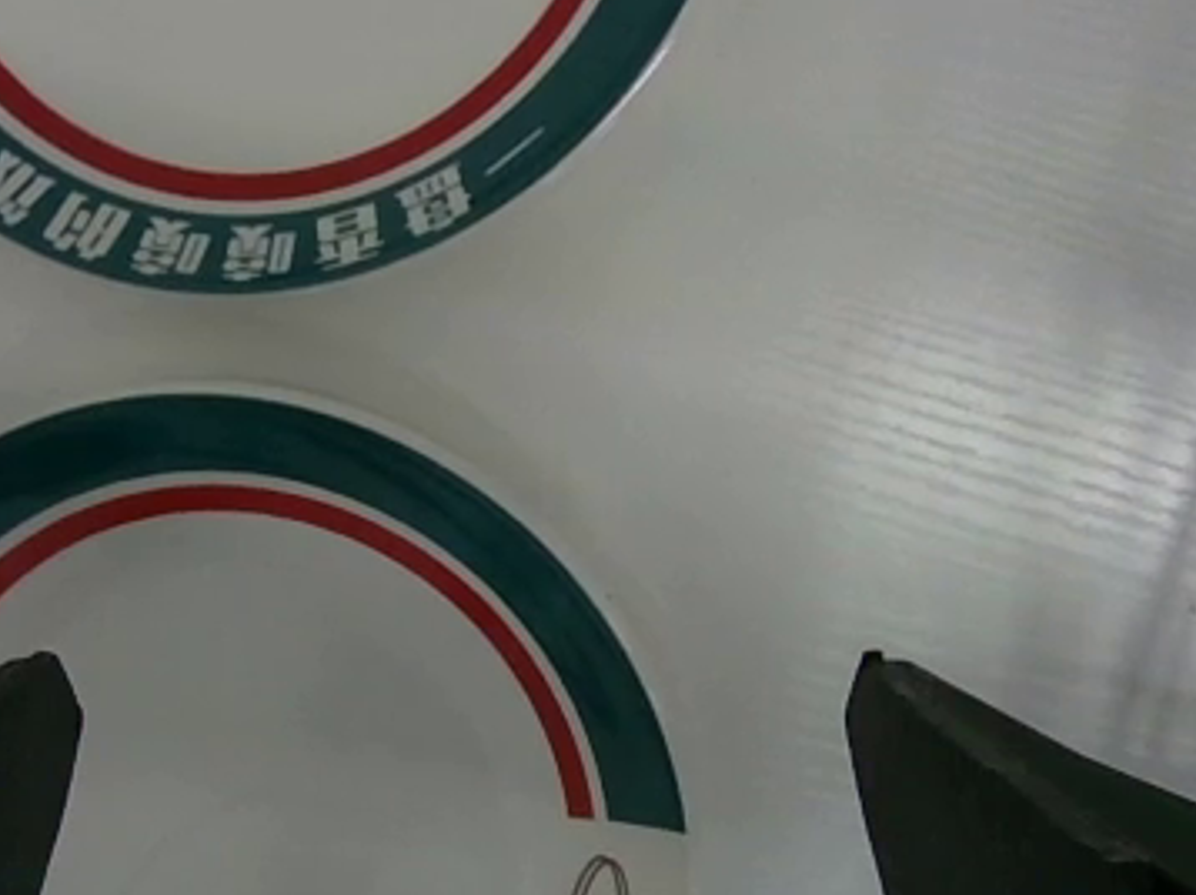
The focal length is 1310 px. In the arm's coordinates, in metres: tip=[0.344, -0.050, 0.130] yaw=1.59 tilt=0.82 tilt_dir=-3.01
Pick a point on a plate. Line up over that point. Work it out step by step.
Plate: pixel (245, 5)
Going straight down, the gripper lands at: (544, 584)
Error right in the image ≈ -0.061 m
Error up in the image ≈ 0.117 m
Image right, in the arm's axes = (cos(yaw), sin(yaw)) = (cos(1.59), sin(1.59)) = (-0.019, 1.000)
Image up, in the arm's axes = (-sin(yaw), cos(yaw)) = (-1.000, -0.019)
Move = error right × image right + error up × image up = -0.061 × (-0.019, 1.000) + 0.117 × (-1.000, -0.019) = (-0.116, -0.063) m
New position = tip + move = (0.344, -0.050) + (-0.116, -0.063) = (0.228, -0.113) m
Length of the move = √((-0.116)² + (-0.063)²) = 0.132 m
Already lined up (within 0.02 m)? 0.132 ≥ 0.02, so no
